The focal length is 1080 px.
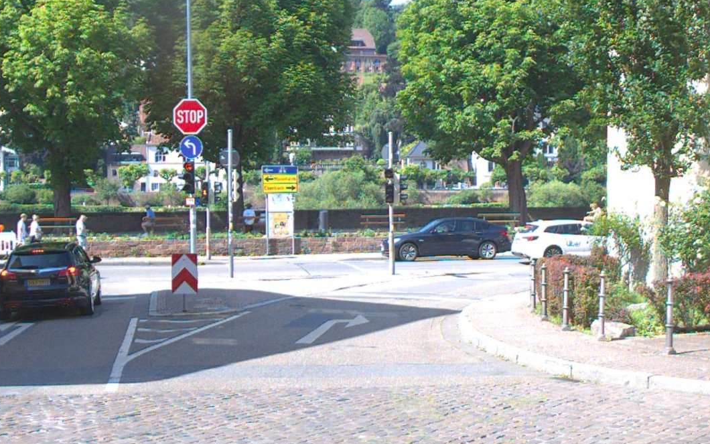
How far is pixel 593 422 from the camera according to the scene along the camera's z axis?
8924 mm

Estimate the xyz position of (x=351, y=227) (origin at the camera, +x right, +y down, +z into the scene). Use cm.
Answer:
(-16, 24, 5184)

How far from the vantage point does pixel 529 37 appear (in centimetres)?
5016

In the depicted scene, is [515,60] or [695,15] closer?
[695,15]

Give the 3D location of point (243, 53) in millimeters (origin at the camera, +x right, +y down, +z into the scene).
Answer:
(-4671, -6714, 45843)

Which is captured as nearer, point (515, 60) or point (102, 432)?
point (102, 432)

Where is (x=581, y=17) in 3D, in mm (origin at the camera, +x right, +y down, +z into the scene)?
(3658, -3151, 17528)

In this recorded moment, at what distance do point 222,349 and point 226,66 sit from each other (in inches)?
1278

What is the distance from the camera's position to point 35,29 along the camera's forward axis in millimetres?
44031

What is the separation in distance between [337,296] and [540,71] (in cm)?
3177

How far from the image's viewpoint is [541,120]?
5148 centimetres

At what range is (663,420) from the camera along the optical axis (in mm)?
8985

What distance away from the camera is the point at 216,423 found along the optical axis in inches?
361

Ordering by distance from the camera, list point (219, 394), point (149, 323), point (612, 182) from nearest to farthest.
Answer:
point (219, 394) < point (149, 323) < point (612, 182)

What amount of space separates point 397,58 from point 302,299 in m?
35.0

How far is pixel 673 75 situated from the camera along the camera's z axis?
1636 cm

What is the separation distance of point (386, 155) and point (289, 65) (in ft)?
50.0

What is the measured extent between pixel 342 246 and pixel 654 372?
34701mm

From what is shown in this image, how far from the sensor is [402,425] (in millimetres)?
8755

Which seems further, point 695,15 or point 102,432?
point 695,15

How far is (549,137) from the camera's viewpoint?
50.5 m

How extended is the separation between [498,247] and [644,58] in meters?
24.5

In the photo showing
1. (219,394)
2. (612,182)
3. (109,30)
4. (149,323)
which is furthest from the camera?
(109,30)
